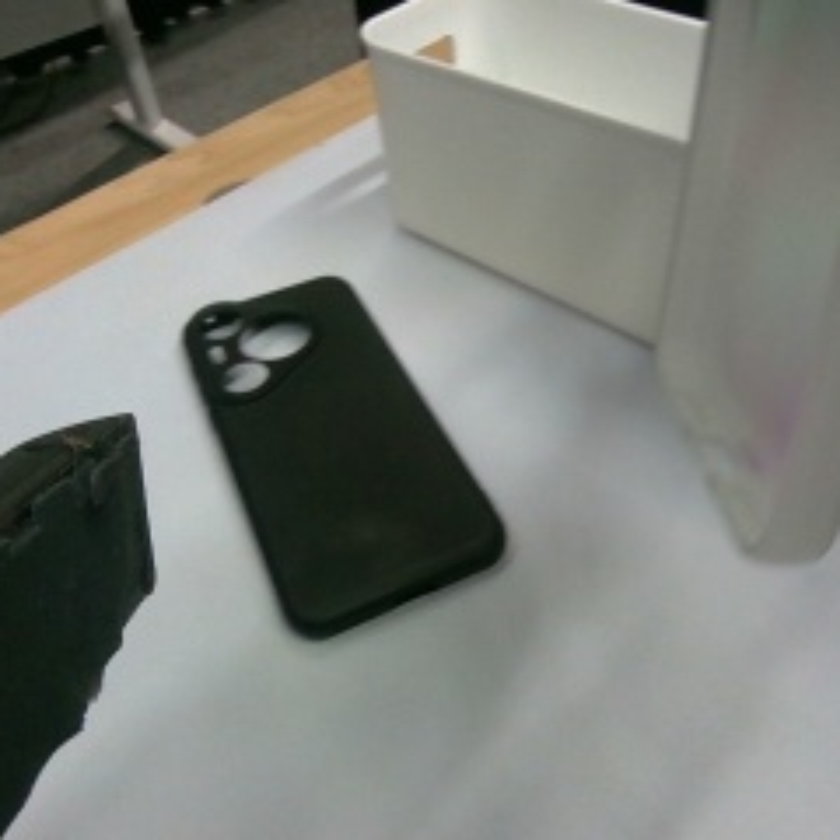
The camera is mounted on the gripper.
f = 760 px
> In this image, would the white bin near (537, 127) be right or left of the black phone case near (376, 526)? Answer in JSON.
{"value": "right"}
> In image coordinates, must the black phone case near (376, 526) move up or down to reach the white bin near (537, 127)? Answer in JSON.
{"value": "up"}
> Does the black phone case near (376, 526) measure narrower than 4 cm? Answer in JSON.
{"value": false}
